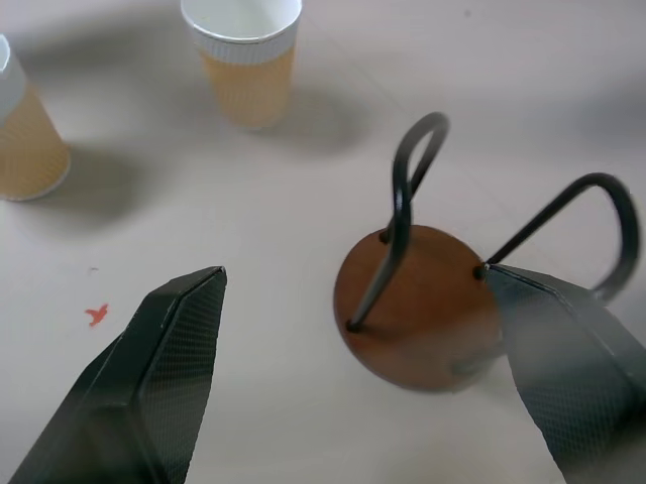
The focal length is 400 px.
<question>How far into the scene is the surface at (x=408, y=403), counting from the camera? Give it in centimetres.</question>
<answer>22.5 centimetres or so.</answer>
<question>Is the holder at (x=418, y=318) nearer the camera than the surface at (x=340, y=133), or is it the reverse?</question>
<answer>Looks like the holder at (x=418, y=318).</answer>
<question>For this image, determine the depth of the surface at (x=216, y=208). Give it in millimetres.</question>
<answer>271 millimetres.</answer>
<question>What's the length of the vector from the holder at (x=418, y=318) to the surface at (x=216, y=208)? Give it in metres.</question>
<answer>0.150 metres or so.</answer>
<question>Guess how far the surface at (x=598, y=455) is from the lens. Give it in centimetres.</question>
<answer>The camera is 6.5 centimetres from the surface at (x=598, y=455).</answer>
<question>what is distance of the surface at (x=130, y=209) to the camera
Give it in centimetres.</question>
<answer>Depth: 26.4 centimetres.</answer>
